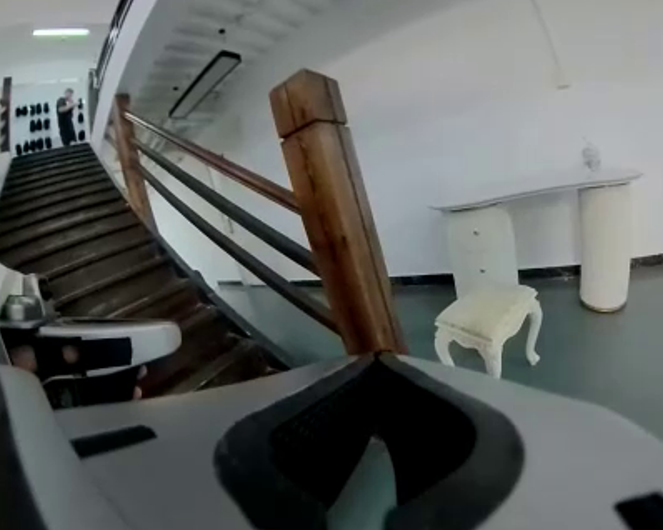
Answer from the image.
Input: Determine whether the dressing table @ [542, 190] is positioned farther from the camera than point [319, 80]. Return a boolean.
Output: True
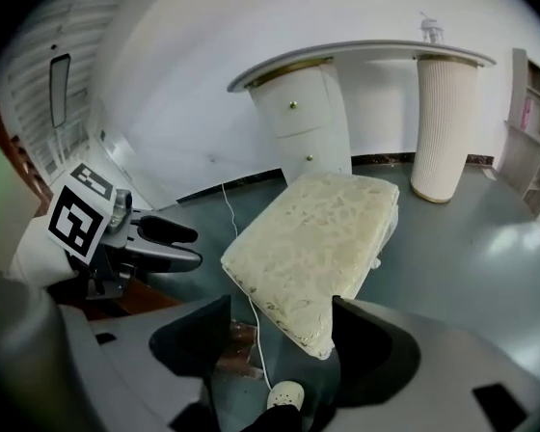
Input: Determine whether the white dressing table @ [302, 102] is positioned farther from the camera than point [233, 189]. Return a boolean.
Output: False
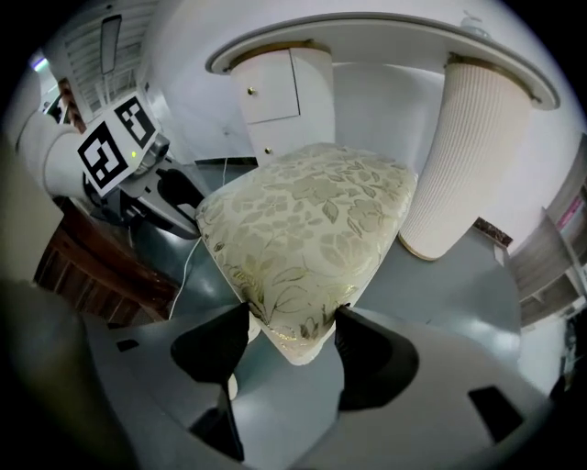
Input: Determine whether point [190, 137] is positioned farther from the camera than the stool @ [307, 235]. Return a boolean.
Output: True
